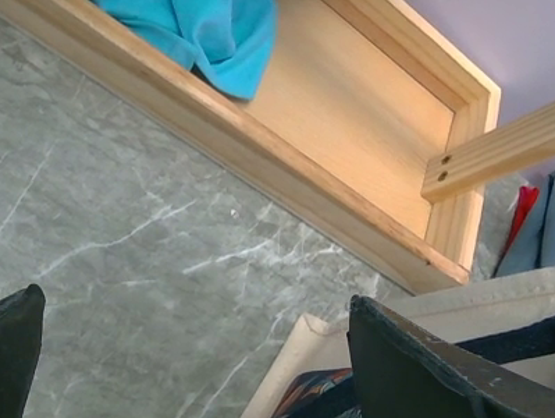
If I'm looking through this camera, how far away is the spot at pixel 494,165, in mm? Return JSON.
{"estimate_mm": 487}

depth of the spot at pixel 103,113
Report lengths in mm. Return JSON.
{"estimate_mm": 388}

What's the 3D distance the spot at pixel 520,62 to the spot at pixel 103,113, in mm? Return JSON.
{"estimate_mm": 415}

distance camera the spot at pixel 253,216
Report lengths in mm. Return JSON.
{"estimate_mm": 437}

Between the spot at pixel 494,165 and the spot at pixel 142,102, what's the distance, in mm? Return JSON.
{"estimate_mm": 299}

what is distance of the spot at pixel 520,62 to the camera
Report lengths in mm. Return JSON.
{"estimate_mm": 572}

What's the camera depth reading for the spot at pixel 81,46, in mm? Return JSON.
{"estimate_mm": 367}

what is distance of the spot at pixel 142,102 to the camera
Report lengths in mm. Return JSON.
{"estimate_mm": 395}

